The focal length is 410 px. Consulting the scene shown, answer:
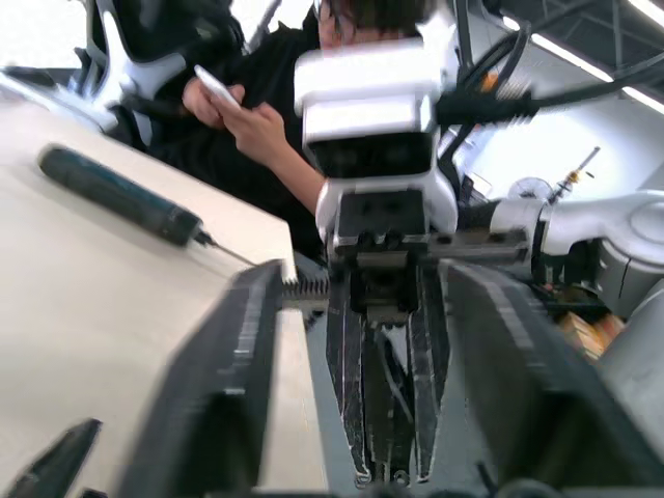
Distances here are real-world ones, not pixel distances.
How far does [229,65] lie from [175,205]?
0.600 meters

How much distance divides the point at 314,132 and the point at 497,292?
7.7cm

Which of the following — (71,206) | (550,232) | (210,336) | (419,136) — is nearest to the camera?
(210,336)

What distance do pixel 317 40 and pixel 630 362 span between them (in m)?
0.856

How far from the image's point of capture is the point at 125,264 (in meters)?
0.394

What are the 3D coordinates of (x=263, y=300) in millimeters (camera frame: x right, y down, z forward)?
(-13, 10, 75)

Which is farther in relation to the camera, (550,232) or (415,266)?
(550,232)

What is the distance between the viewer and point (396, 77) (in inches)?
4.72

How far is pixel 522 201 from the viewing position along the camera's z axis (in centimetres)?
34.4

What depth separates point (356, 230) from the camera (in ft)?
0.522

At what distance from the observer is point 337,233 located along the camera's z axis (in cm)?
16.0

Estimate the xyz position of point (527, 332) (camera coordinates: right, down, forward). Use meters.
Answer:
(0.032, 0.014, 0.067)

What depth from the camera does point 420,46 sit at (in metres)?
0.121

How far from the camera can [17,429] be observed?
22.7 centimetres

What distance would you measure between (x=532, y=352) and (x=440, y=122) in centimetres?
10.3

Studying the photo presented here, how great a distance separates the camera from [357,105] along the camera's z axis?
4.93 inches

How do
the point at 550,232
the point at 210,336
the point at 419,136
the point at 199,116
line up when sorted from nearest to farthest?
the point at 210,336 → the point at 419,136 → the point at 550,232 → the point at 199,116

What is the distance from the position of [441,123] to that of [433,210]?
0.042 meters

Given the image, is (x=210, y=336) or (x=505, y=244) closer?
(x=210, y=336)

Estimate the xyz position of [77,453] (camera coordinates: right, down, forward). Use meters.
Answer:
(-0.074, 0.061, 0.118)

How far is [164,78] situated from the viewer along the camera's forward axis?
0.973m
